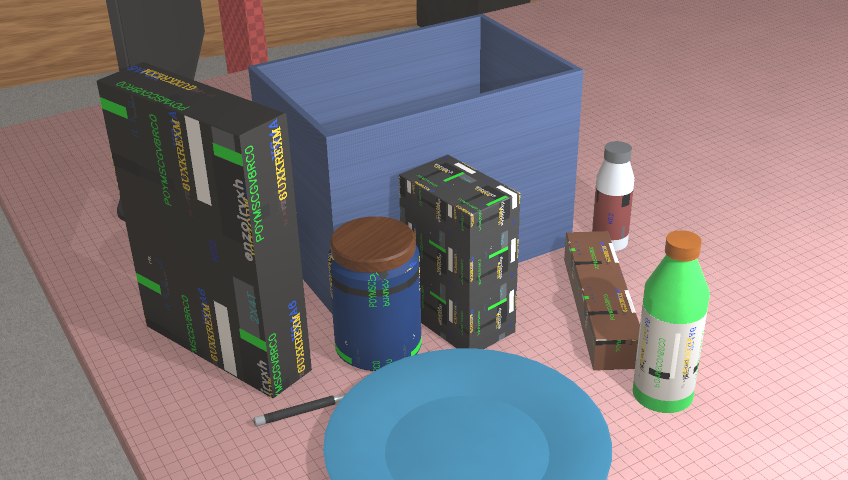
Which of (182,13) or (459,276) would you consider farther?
(182,13)

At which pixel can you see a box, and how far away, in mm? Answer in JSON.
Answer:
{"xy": [602, 300], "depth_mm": 1051}

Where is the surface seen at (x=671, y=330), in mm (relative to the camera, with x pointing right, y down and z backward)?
(219, 80, -913)

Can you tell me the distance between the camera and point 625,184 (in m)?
1.152

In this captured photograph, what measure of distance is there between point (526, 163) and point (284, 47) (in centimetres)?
309.5

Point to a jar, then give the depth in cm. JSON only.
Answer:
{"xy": [375, 292], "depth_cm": 96.5}

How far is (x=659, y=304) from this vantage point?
2.973 ft

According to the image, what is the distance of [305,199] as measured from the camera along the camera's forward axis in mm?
1075

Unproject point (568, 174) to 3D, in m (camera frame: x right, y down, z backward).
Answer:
(0.162, -0.073, -1.155)

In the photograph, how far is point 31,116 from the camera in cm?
357.2

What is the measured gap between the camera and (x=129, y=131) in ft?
3.095

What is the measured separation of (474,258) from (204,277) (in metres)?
0.255

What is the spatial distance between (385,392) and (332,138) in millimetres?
245

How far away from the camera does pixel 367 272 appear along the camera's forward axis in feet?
3.140

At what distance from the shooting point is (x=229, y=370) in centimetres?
102.0

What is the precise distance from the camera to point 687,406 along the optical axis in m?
0.969

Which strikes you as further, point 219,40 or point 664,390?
point 219,40

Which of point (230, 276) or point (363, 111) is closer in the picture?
point (230, 276)

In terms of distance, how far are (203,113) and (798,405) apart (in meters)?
0.606
